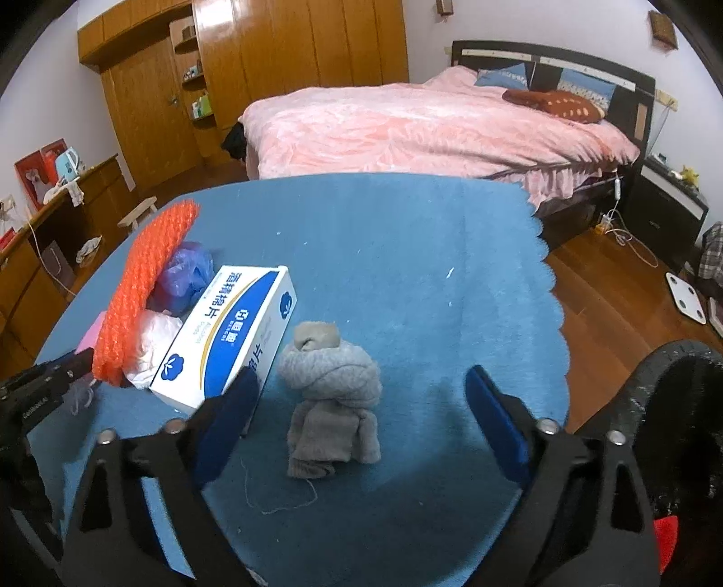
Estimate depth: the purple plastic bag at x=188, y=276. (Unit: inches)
6.7 inches
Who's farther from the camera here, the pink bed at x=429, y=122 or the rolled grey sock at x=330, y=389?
The pink bed
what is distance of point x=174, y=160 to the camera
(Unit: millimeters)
2474 millimeters
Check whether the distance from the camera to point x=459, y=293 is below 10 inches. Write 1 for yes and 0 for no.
1
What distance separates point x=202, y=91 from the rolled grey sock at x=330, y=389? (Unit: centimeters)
330.3 centimeters
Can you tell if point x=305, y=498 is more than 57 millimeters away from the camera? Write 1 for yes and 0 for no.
1
